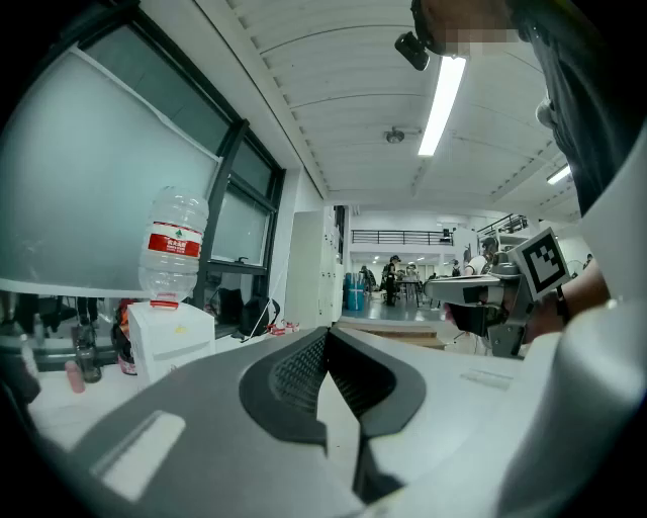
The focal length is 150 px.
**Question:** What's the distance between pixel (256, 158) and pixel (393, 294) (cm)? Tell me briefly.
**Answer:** 495 cm or so.

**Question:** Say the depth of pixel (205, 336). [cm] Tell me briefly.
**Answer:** Roughly 46 cm from the viewpoint.

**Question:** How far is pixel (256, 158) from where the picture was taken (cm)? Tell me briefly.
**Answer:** Roughly 163 cm.

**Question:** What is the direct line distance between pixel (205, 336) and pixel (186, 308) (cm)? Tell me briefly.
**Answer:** About 14 cm.

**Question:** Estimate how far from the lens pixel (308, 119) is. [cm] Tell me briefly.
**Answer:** Around 146 cm.

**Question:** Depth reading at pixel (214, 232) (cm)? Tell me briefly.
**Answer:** 108 cm from the camera.

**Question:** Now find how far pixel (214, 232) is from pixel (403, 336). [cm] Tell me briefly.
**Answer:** About 278 cm apart.

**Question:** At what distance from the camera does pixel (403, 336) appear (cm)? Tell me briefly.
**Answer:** The depth is 209 cm.

